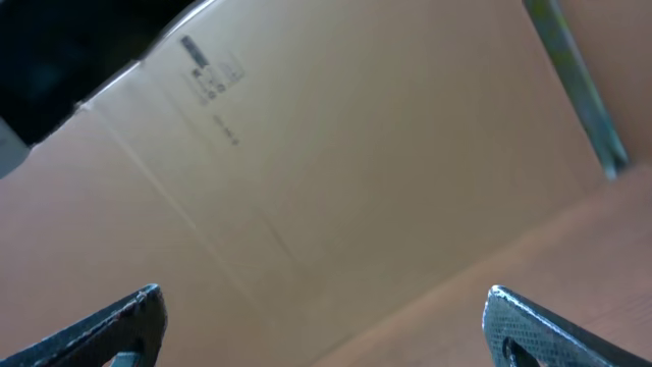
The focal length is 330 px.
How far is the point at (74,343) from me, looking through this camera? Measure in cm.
6.3
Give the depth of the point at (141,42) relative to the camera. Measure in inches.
27.1
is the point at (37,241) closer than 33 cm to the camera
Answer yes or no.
no
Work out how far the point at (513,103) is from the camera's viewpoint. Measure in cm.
67.5
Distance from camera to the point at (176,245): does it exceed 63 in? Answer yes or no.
no
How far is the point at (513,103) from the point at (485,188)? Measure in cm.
18.4
